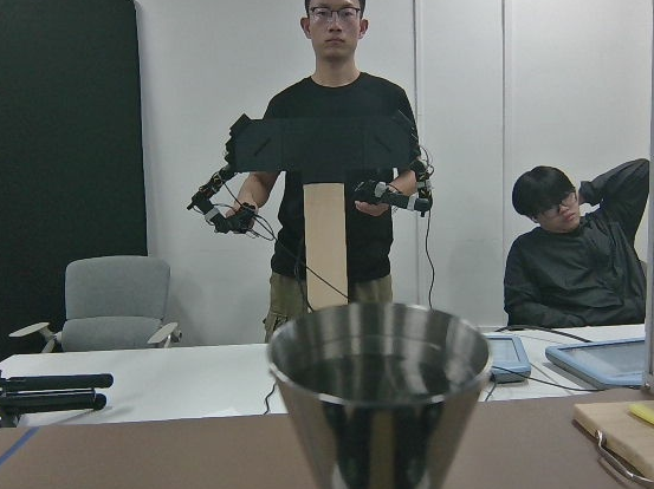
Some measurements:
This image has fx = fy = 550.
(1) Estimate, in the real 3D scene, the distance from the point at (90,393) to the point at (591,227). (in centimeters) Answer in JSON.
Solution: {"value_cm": 172.1}
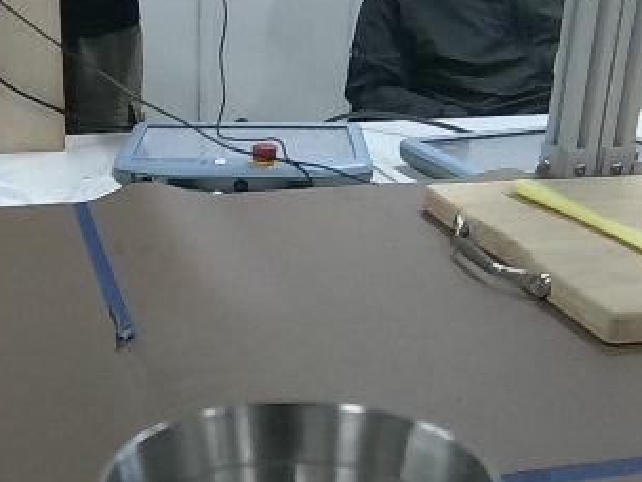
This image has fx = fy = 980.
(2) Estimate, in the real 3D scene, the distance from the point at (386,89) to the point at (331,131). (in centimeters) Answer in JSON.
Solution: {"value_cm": 74.3}
